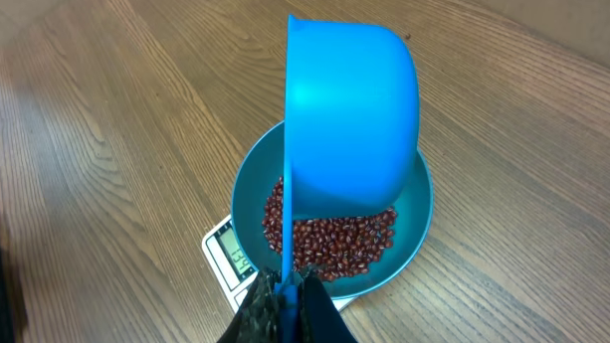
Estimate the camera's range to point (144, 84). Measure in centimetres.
53.1cm
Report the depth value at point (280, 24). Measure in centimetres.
51.3cm
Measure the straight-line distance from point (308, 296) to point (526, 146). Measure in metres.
0.365m
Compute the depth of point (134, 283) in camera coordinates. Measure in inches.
15.2in
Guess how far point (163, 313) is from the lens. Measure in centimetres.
36.3cm
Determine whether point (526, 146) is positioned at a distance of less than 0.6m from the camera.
yep
